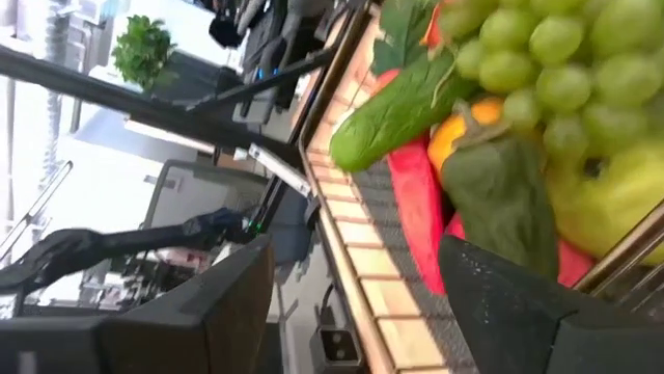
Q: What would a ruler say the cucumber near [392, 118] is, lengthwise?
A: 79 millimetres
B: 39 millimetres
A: A
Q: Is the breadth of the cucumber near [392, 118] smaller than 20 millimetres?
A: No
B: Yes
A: A
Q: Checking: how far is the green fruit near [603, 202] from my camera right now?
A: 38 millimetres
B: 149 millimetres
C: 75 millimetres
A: B
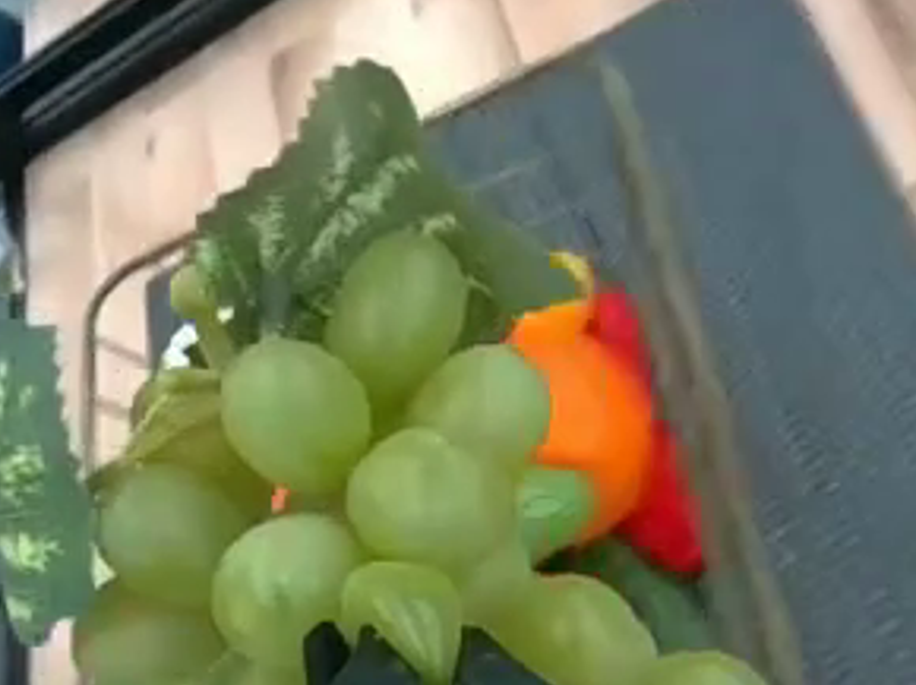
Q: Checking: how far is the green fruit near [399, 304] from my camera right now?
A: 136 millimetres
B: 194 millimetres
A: A
